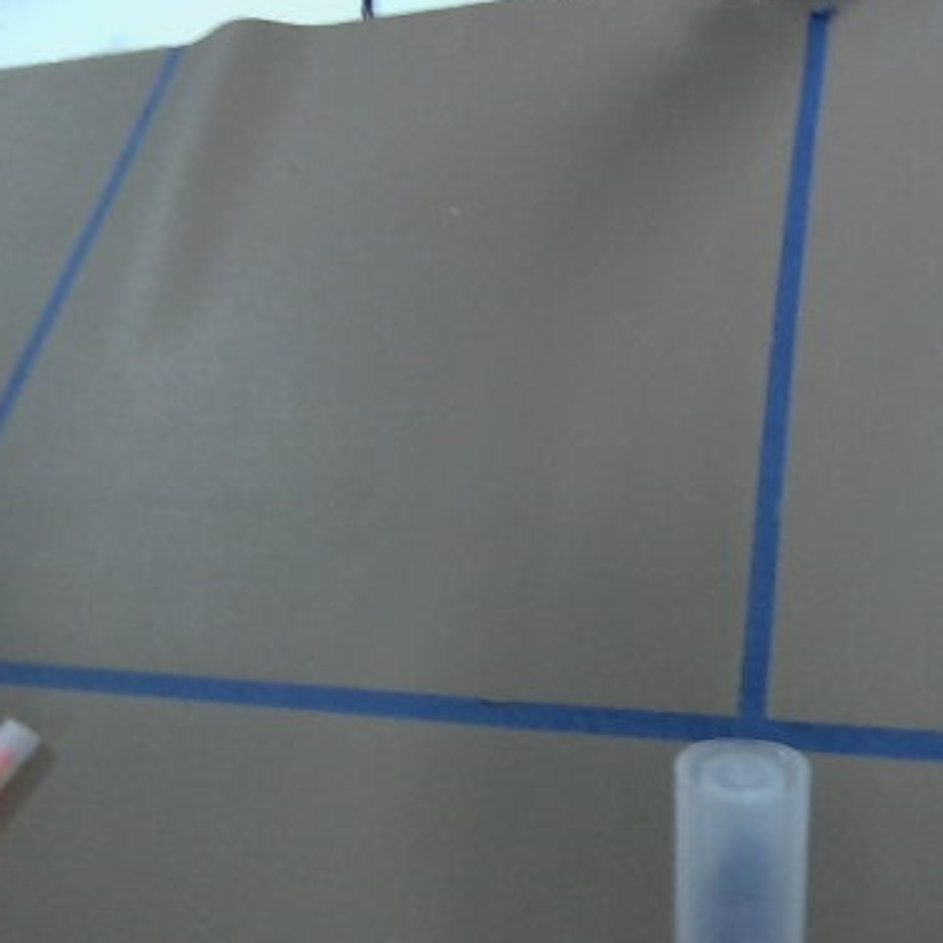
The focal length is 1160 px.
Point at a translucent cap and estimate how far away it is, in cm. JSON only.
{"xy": [738, 791], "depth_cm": 16.4}
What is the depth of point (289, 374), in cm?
54.6
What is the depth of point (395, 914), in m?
0.40
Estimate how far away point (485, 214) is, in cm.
56.5
